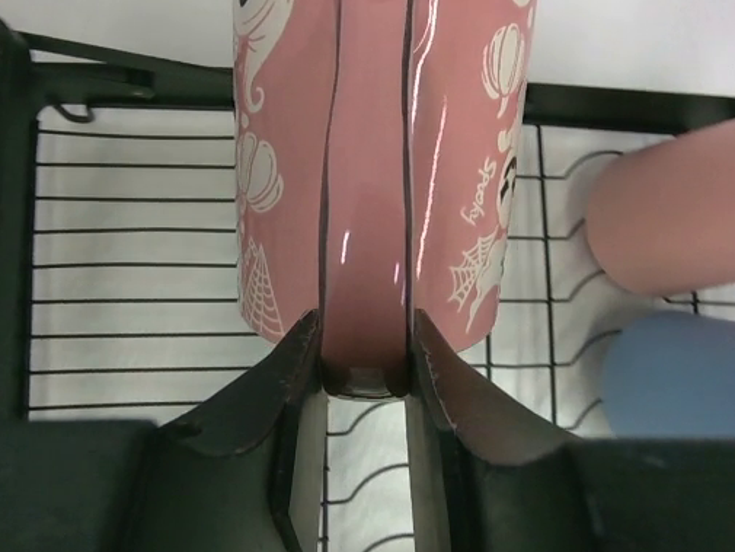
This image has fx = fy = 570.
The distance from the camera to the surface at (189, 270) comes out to 29.6 centimeters.
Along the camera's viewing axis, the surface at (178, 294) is 29.4 centimeters out.
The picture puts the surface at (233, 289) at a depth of 29.8 centimeters.
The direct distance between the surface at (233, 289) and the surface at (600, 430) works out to 21.6 centimeters.
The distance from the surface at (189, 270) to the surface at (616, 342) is 23.5 centimeters.
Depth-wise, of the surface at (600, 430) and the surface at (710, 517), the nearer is the surface at (710, 517).
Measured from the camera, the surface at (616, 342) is 31.7 centimeters away.
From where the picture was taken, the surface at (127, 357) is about 28.9 centimeters away.
